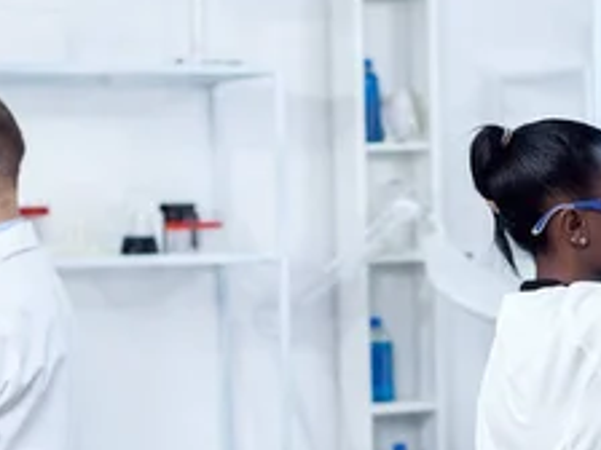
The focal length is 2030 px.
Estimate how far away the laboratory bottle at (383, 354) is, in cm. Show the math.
Edges: (380, 317), (383, 403)
Real size ≈ 19.1 cm
Size in the image = √((383 - 380)² + (403 - 317)²) = 86 px
Distance = focal length × real size / size in the image = 2030 × 19.1 / 86 = 450.8 cm
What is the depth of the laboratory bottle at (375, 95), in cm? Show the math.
Edges: (370, 58), (375, 142)
Real size ≈ 18.4 cm
Size in the image = √((375 - 370)² + (142 - 58)²) = 84 px
Distance = focal length × real size / size in the image = 2030 × 18.4 / 84 = 444.7 cm
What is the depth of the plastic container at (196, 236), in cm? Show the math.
Edges: (162, 238), (222, 234)
Real size ≈ 13.0 cm
Size in the image = √((222 - 162)² + (238 - 234)²) = 60 px
Distance = focal length × real size / size in the image = 2030 × 13.0 / 60 = 439.8 cm
